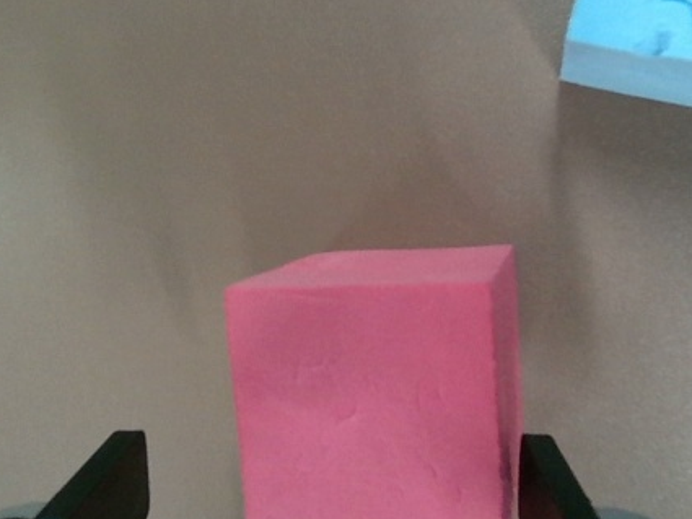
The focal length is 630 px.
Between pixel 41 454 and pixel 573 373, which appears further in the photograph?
pixel 41 454

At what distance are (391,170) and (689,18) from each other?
95 millimetres

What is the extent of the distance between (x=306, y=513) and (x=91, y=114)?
0.496ft

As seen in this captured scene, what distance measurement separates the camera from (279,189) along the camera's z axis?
7.78 inches

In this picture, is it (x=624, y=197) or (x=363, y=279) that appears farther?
(x=624, y=197)

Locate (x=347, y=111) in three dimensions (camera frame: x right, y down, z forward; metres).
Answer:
(0.001, -0.044, 0.187)

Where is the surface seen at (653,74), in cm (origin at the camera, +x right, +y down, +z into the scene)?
(6.3, -3.8, 12.5)

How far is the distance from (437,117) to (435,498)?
10.2cm

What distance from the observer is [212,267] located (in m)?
0.21

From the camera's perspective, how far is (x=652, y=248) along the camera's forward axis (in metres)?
0.17

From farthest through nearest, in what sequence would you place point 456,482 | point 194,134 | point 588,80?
point 194,134 → point 588,80 → point 456,482

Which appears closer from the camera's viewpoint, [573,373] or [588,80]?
[588,80]

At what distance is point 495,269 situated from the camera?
13.8cm

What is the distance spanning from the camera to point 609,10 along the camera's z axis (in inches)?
4.23

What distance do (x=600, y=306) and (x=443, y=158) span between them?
0.06 m

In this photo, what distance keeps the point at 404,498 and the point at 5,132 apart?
19.1 cm

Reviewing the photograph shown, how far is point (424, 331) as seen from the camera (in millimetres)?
125

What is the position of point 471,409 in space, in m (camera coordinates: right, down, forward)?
(0.025, 0.029, 0.124)

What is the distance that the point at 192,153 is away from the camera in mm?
206

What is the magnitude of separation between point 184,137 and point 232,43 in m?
0.03

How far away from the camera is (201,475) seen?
22.1 centimetres

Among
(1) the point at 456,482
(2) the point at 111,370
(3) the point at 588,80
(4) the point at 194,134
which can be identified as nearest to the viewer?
(1) the point at 456,482

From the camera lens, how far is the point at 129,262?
0.22 meters
